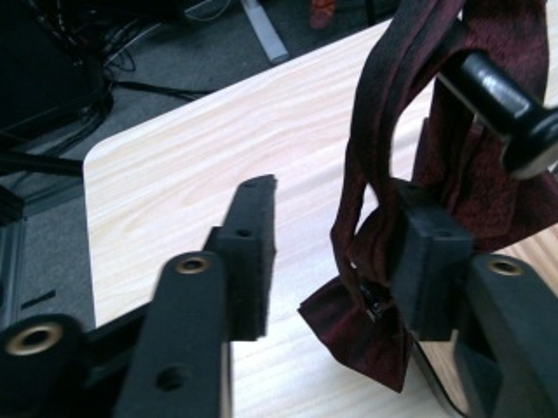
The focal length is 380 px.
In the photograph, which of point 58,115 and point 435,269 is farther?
point 58,115

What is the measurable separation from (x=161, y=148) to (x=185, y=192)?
0.197 feet

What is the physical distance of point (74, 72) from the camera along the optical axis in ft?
4.20

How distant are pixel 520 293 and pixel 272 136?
273 mm

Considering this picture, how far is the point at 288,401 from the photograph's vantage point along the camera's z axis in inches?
8.51

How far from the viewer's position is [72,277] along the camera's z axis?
1078 mm

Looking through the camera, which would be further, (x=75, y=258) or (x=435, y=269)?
(x=75, y=258)

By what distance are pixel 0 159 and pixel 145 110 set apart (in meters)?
0.45

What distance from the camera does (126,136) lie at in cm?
36.7

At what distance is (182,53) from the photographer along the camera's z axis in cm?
147.4

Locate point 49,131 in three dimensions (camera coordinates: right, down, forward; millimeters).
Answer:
(-811, -276, 1388)

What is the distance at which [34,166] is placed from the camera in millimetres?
1166

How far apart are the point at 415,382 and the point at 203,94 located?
1.26 meters

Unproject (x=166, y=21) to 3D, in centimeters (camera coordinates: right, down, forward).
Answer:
(-44.9, -75.4, 154.5)

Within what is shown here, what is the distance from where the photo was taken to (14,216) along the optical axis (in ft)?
4.08

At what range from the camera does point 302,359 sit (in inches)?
8.89

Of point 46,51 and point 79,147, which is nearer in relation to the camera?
point 46,51
